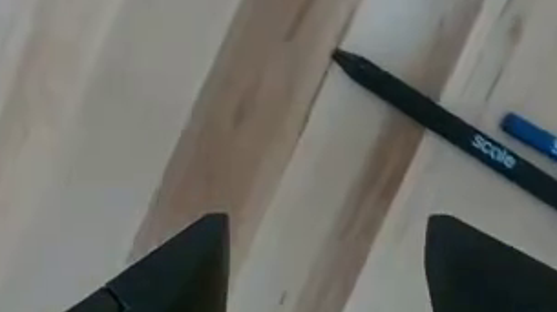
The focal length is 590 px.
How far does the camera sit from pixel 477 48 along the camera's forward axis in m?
0.229

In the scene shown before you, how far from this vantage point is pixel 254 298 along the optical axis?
0.776 ft

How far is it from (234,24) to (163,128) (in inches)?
1.97

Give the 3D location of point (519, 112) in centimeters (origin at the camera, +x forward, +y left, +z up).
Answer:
(22.9, -9.4, 1.7)

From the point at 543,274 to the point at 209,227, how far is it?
0.168ft

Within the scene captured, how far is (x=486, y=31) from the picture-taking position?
0.749 ft

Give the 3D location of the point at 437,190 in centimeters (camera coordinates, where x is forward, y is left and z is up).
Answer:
(23.1, -6.2, -1.3)

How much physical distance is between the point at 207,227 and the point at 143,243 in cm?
14.7

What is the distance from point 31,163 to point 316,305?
128 mm

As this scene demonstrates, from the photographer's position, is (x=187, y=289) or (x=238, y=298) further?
(x=238, y=298)

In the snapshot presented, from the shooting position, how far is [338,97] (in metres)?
0.232

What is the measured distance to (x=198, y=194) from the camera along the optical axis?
236 millimetres

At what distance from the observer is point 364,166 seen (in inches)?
9.16

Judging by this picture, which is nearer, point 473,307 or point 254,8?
point 473,307

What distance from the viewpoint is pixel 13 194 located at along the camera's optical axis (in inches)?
9.44

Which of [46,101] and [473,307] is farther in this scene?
[46,101]

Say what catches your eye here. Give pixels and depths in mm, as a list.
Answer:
- black pen (488, 152): 225 mm

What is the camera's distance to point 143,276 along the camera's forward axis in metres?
0.079
